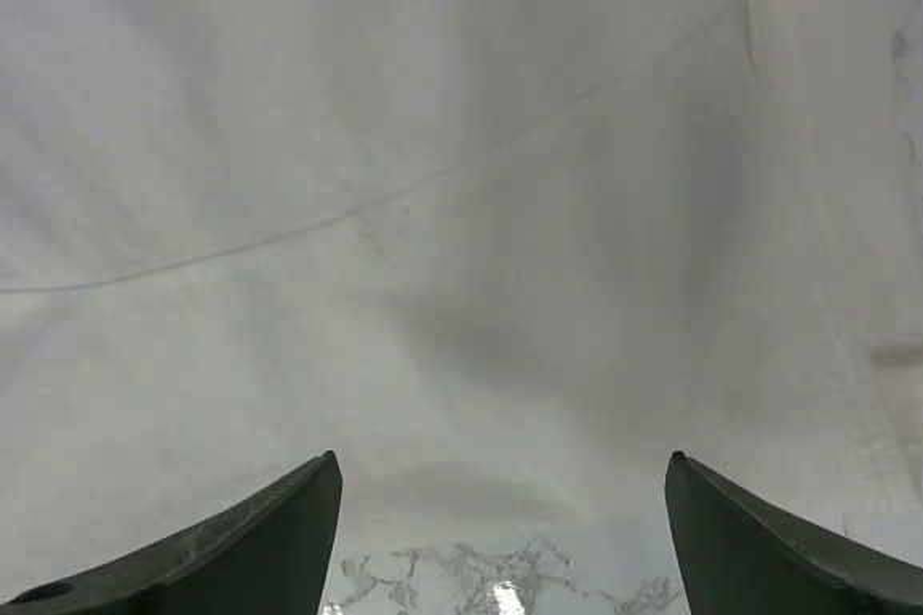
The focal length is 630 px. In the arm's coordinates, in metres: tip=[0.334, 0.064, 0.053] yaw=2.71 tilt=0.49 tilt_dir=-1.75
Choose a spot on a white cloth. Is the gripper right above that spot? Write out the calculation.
White cloth: pixel (499, 252)
Spot straight below the gripper: (520, 401)
Gap right in the picture: about -0.006 m
Gap up in the picture: about 0.044 m
Picture right, in the arm's axes = (cos(yaw), sin(yaw)) = (cos(2.71), sin(2.71)) = (-0.908, 0.418)
Picture up, in the arm's axes = (-sin(yaw), cos(yaw)) = (-0.418, -0.908)
Move = gap right * picture right + gap up * picture up = -0.006 * (-0.908, 0.418) + 0.044 * (-0.418, -0.908) = (-0.013, -0.042) m
Target = tip + move = (0.334, 0.064) + (-0.013, -0.042) = (0.321, 0.022) m
Length of the move = sqrt((-0.013)^2 + (-0.042)^2) = 0.044 m
Lined up (within 0.02 m)? 0.044 >= 0.02, so no
